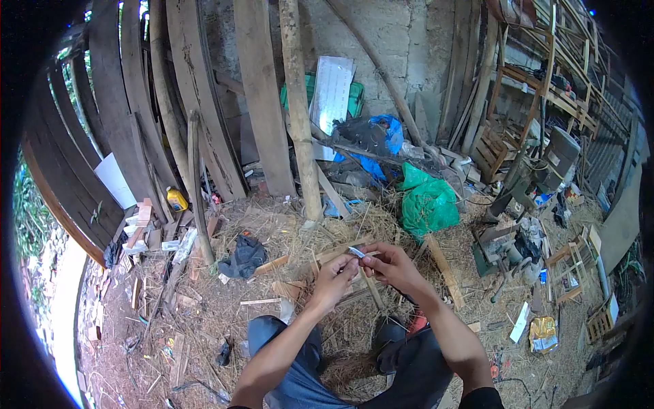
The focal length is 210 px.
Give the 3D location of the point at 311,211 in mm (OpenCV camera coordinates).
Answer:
(-116, 3, 1013)

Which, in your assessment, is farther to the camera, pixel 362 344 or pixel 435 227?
pixel 435 227

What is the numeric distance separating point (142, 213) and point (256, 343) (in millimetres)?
1325

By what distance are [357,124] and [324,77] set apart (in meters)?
0.39

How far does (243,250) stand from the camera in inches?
37.18

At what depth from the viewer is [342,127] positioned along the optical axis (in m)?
1.10

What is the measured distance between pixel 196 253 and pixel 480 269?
1488mm

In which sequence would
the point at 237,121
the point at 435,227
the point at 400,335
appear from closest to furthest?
the point at 400,335, the point at 435,227, the point at 237,121

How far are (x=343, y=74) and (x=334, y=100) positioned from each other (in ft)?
0.60

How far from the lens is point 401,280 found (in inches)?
13.26

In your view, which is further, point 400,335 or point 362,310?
point 362,310

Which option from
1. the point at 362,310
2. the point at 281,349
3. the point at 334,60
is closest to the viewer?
the point at 281,349

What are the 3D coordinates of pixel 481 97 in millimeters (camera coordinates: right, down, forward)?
(1060, -818, 1077)

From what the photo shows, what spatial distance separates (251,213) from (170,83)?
108.8cm

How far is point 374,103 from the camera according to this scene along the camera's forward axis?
1.36 m

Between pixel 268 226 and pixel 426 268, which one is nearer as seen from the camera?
pixel 426 268

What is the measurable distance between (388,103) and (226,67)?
1.16m

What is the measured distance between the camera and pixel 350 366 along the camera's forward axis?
651mm

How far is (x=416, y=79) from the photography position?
120.3 centimetres

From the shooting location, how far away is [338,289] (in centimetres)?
33.8

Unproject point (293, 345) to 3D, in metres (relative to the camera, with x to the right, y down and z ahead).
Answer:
(-0.075, 0.241, 0.313)

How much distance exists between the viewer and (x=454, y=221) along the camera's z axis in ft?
3.00

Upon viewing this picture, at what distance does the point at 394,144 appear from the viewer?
1202 millimetres
